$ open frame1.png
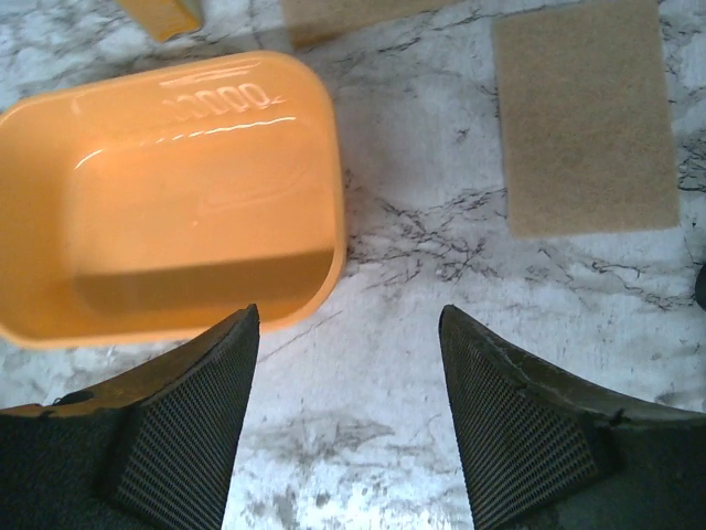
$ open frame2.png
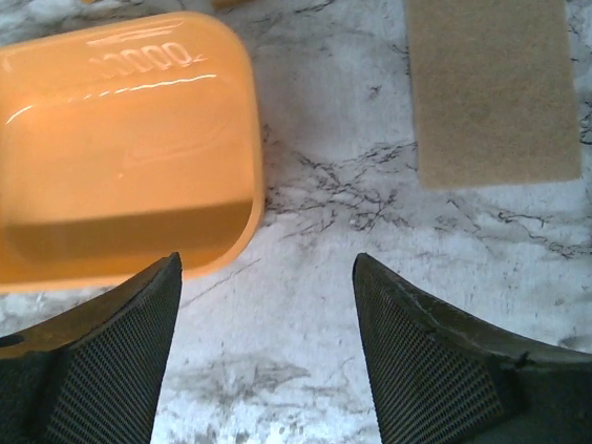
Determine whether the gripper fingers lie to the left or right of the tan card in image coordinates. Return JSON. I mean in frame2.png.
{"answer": "left"}
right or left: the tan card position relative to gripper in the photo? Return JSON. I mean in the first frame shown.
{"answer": "right"}
